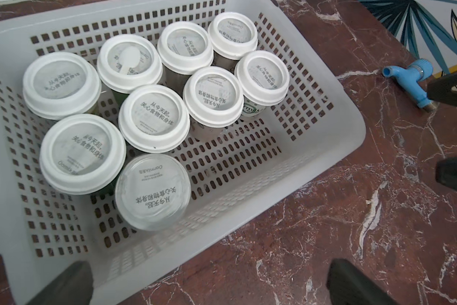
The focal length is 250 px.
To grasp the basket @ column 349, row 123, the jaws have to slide right.
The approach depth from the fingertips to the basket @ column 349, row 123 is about 19.3 centimeters.
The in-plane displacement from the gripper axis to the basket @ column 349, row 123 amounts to 16.0 centimeters to the right and 3.5 centimeters down.
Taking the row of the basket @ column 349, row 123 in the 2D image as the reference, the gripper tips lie below it.
